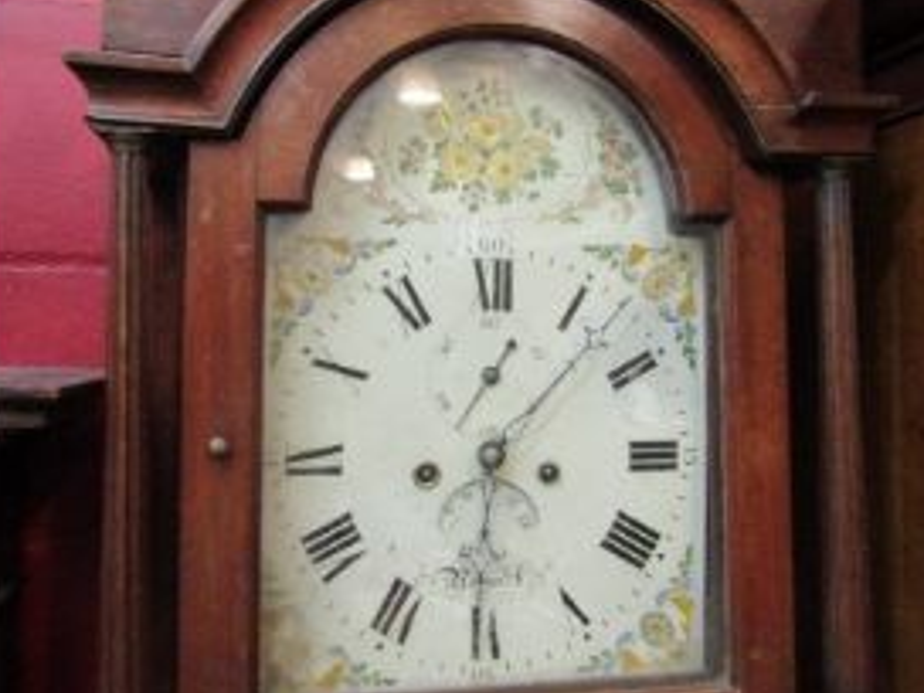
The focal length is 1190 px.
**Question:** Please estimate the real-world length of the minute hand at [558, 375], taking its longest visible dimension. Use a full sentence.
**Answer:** Tip to tip, the minute hand at [558, 375] measures about 0.130 m.

